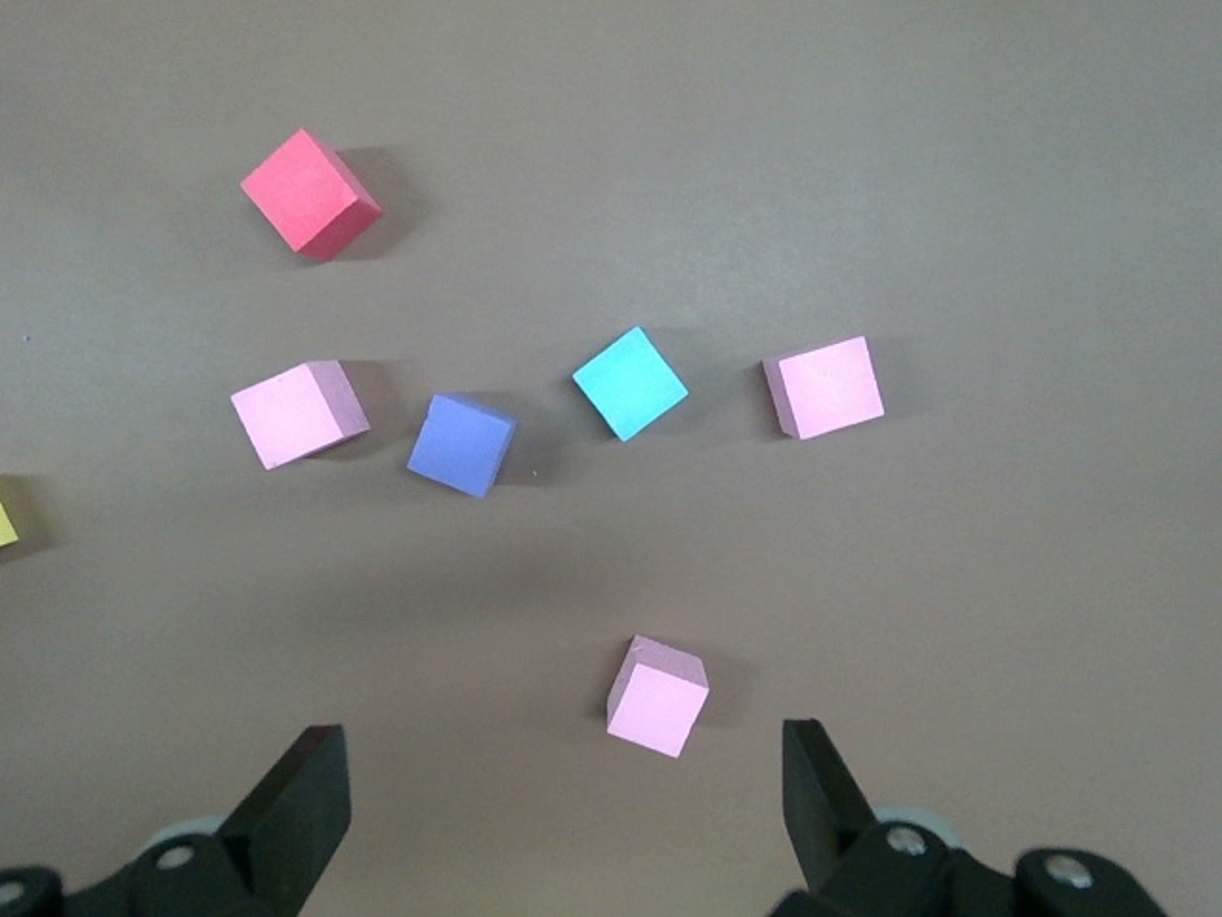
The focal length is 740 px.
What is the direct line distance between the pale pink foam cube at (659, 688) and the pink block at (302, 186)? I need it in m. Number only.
0.439
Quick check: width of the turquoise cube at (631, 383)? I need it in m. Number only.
0.058
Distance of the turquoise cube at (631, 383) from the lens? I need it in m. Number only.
0.523
